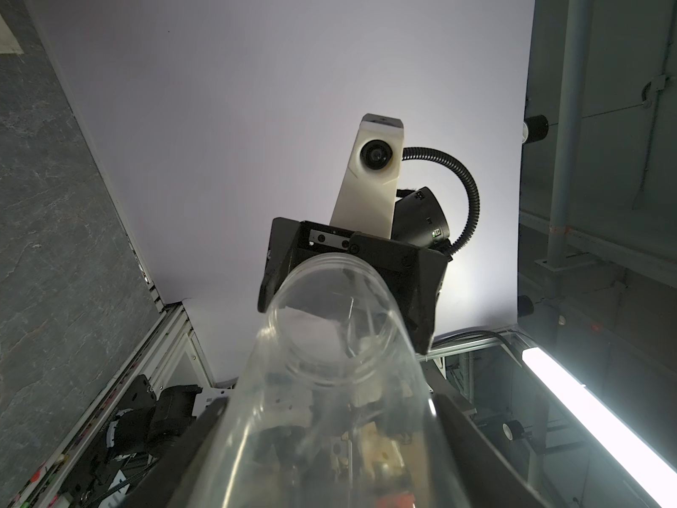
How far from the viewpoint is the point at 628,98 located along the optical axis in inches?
76.77

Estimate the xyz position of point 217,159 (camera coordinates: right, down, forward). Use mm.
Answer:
(-268, -195, 611)

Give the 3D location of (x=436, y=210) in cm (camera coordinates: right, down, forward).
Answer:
(8.4, -3.5, 25.2)

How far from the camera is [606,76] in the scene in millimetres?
1974

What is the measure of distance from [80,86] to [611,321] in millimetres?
3083

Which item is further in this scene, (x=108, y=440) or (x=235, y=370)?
(x=235, y=370)

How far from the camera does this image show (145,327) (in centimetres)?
57.6

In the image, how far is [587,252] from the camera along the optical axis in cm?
211.7

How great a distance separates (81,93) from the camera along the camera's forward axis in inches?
20.13

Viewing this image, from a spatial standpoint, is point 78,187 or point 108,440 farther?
point 78,187

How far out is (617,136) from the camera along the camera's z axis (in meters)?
2.03

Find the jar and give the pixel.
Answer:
[330,396]

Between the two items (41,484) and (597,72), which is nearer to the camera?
(41,484)

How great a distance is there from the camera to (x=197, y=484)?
0.212 ft

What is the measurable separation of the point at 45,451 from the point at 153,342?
25.0 centimetres

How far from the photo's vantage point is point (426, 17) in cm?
57.1

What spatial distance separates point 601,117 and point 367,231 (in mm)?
2719

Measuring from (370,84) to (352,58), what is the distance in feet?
0.20
